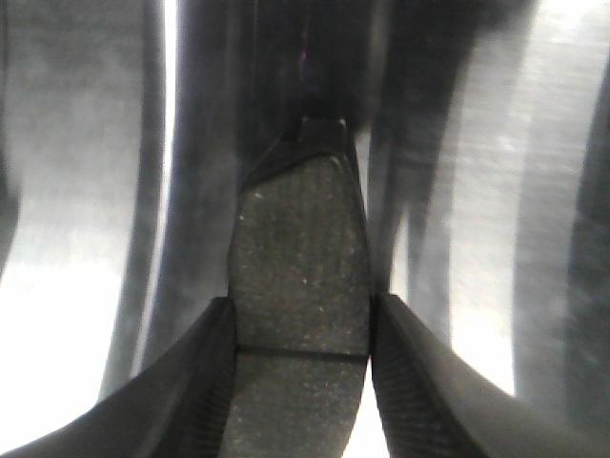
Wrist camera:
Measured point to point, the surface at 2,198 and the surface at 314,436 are 113 millimeters apart.
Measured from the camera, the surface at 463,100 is 126 millimeters away.
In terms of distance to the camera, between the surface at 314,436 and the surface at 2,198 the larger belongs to the surface at 2,198.
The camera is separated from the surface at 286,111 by 131 millimeters.
